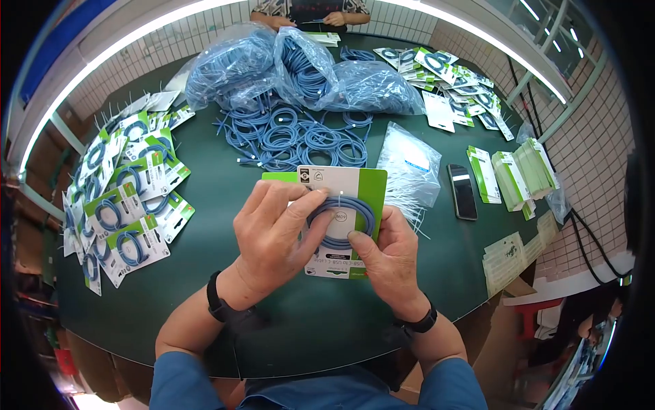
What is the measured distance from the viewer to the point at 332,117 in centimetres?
56.6

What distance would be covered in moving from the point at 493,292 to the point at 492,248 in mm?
119

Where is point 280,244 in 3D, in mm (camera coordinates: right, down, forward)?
(-37, 39, 187)

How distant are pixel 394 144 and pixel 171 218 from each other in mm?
552

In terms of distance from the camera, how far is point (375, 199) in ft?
0.765

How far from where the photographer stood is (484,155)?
0.540 metres

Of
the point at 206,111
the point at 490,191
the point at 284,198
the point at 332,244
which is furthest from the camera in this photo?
the point at 206,111

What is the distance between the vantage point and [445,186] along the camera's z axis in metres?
0.478

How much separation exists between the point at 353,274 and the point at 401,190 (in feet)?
0.768

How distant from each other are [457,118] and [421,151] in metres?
0.319

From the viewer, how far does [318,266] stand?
0.304m

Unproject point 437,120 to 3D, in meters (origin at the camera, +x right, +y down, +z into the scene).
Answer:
(0.379, -0.265, 0.568)

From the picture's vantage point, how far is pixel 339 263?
0.294m

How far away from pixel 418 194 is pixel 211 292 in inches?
17.51

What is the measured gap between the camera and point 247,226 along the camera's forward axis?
201 mm

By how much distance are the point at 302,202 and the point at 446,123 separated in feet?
2.022

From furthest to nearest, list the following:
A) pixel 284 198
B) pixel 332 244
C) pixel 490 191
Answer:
pixel 490 191, pixel 332 244, pixel 284 198

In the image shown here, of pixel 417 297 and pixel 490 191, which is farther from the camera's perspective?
pixel 490 191

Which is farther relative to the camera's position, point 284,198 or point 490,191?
point 490,191

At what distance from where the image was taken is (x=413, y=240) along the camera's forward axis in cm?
22.8

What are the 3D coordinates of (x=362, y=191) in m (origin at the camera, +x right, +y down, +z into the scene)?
(0.046, -0.012, 0.230)

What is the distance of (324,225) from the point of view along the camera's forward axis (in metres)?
0.235
